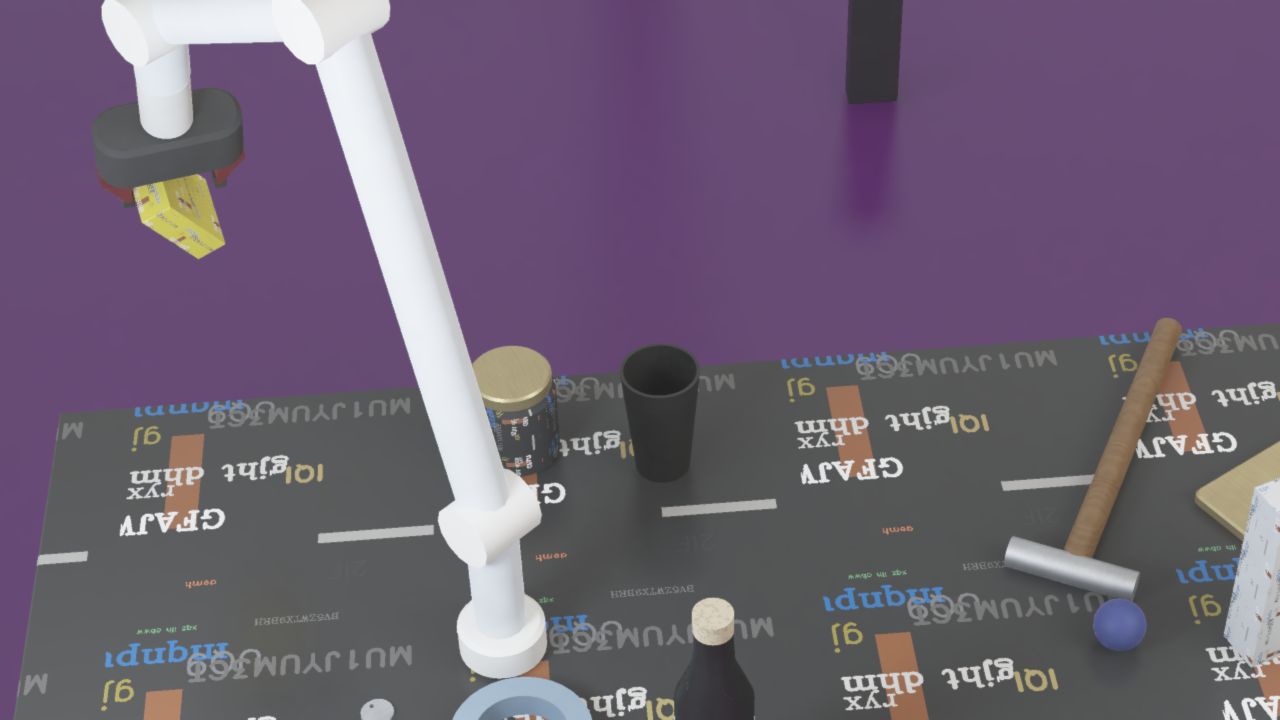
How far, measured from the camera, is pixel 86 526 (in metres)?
2.078

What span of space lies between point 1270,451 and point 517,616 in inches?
27.30

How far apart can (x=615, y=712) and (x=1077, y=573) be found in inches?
16.03

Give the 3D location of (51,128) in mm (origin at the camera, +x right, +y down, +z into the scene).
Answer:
(-946, -372, 3777)

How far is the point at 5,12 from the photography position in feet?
13.208

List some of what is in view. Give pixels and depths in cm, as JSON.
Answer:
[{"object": "ball", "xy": [1119, 624], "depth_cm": 191.0}, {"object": "hammer", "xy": [1104, 488], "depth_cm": 203.9}]

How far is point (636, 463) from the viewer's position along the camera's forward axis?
2101 mm

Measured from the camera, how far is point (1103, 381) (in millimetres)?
2176

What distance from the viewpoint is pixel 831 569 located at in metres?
2.014

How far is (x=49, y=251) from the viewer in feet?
11.640

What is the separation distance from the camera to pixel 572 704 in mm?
1883

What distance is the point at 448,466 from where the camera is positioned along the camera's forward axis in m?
1.811

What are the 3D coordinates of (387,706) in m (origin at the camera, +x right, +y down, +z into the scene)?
(-0.206, 0.282, 1.913)

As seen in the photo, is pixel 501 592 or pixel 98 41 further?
pixel 98 41

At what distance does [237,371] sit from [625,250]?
1.980 ft

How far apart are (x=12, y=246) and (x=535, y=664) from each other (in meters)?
1.884

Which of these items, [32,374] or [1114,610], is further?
[32,374]

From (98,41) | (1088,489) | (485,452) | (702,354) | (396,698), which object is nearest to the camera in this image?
(485,452)
